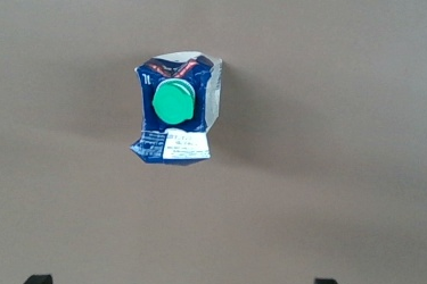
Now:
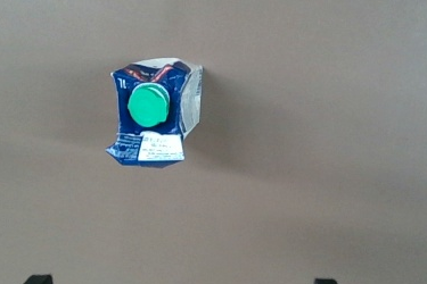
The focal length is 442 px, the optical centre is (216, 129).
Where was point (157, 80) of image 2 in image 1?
[182, 75]
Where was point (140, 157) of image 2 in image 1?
[165, 155]
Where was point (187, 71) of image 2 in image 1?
[210, 65]
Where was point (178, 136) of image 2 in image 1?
[203, 134]
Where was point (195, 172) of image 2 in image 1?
[215, 168]
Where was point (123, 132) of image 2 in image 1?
[148, 129]
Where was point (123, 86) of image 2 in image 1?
[147, 82]
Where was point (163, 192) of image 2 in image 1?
[181, 187]
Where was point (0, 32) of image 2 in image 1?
[16, 24]
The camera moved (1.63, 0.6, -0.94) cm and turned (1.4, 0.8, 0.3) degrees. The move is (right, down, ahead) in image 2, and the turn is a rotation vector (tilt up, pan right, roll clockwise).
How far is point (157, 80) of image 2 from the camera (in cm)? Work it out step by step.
Same point in image 1: (182, 75)
Lens distortion: small
With the camera's turn undone = (182, 75) rotated by (-1.4, -0.8, -0.3) degrees = (176, 86)
Disparity in x = 176 - 157 = 19 px
Pixels from centre = 176 - 216 = -40 px
Depth = (focal length * move right - pixels from centre * move ahead) / disparity = (442 * 1.63 - (-40) * (-0.94)) / 19 = (720.46 - 37.6) / 19 = 682.86 / 19 = 35.9 cm
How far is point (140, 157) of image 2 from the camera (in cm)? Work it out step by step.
Same point in image 1: (165, 155)
Lens distortion: small
With the camera's turn undone = (165, 155) rotated by (-1.4, -0.8, -0.3) degrees = (159, 166)
Disparity in x = 159 - 140 = 19 px
Pixels from centre = 159 - 216 = -57 px
Depth = (focal length * move right - pixels from centre * move ahead) / disparity = (442 * 1.63 - (-57) * (-0.94)) / 19 = (720.46 - 53.58) / 19 = 666.88 / 19 = 35.1 cm
